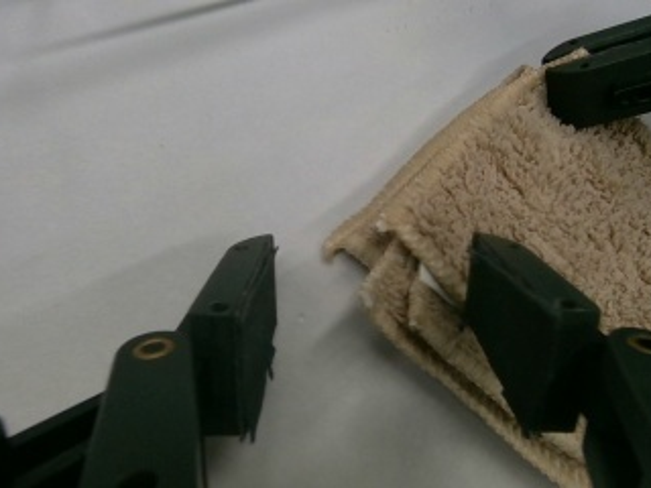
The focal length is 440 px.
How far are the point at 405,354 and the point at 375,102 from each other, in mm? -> 90 mm.
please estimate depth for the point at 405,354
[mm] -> 110 mm.
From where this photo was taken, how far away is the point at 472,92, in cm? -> 17.4 cm.
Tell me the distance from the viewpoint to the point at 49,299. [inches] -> 3.9 in.
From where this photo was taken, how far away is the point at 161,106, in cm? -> 12.9 cm.
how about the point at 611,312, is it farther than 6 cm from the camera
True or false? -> True.
